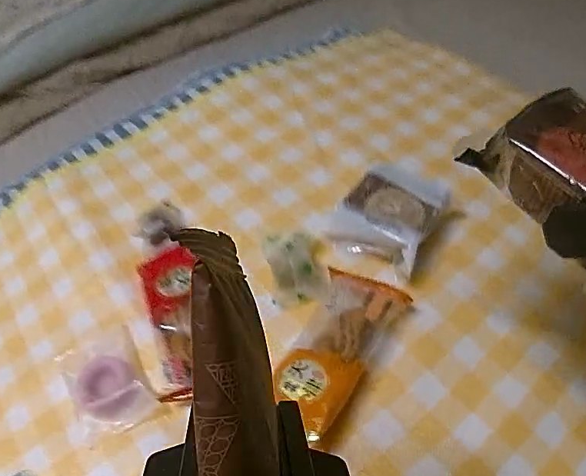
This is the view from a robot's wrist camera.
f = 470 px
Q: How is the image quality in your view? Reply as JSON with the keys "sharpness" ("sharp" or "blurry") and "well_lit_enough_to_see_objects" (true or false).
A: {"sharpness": "blurry", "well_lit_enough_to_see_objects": true}
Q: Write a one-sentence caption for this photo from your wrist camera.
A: Several individually wrapped snacks lie scattered on a checked cloth, with a brown wrapper held up close to the camera.
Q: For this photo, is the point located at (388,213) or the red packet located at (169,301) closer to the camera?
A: red packet
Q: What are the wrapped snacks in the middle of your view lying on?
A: A yellow and white checked cloth
